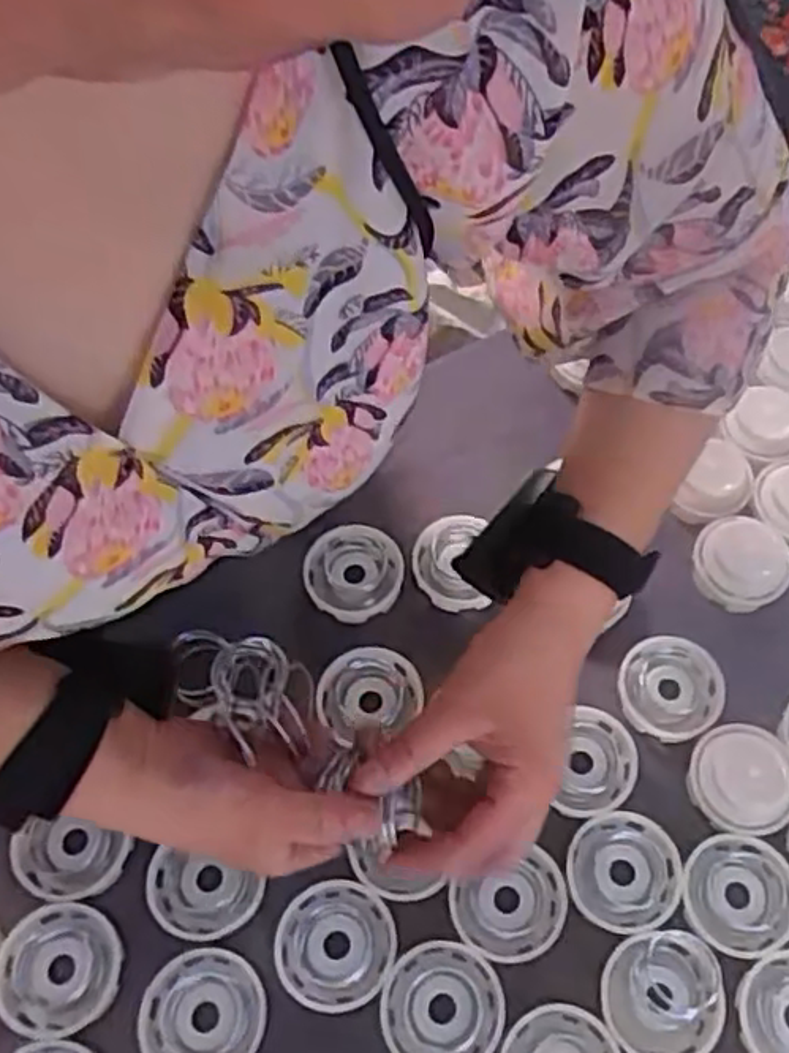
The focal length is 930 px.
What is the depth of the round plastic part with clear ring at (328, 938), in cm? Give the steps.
Opposite edges: (335, 879), (335, 1014)
Physical span ≈ 7.2 cm
Span in the image = 1014 - 879 = 135 px
Depth = focal length * physical span / span in the image = 930 * 7.2 / 135 = 49.6 cm
